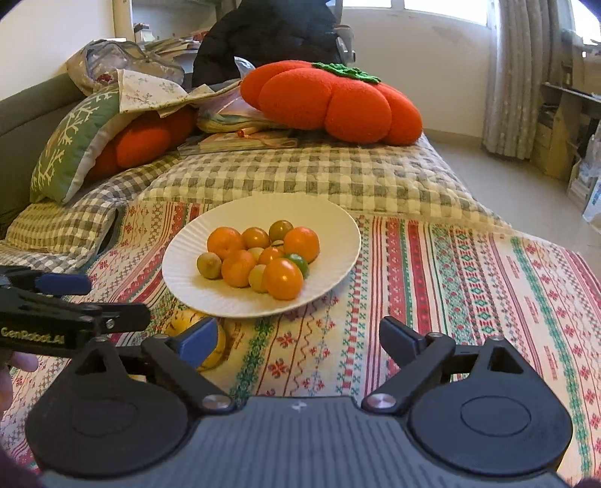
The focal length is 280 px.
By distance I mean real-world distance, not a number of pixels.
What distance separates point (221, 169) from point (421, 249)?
0.309 m

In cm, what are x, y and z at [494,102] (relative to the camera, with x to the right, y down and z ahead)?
(138.9, -108.0, 138.2)

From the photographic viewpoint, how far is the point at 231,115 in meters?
0.560

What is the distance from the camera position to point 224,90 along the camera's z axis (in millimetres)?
532

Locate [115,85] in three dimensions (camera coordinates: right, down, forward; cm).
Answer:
(-41.9, -39.0, 44.9)

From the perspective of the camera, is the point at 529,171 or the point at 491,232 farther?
the point at 529,171

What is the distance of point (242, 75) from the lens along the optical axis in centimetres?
59.3

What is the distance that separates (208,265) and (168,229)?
0.585 feet

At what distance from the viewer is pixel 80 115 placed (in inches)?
15.37

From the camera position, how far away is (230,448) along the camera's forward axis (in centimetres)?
4.0

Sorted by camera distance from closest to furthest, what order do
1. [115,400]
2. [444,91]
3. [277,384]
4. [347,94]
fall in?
[115,400], [277,384], [347,94], [444,91]

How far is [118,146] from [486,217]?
2.287 ft

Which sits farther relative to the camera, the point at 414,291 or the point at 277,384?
the point at 414,291

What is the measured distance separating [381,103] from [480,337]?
1.232 ft

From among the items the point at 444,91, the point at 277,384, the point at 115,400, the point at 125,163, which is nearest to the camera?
the point at 115,400

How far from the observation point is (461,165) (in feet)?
4.987

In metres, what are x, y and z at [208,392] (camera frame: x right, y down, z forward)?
(-0.021, 0.032, 0.057)

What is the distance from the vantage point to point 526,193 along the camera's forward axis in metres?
1.223

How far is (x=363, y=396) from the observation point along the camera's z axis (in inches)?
7.49

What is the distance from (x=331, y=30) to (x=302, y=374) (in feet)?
3.772

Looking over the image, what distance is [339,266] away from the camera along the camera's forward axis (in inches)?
10.08

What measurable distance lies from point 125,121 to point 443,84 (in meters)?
2.104

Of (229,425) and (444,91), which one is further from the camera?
(444,91)
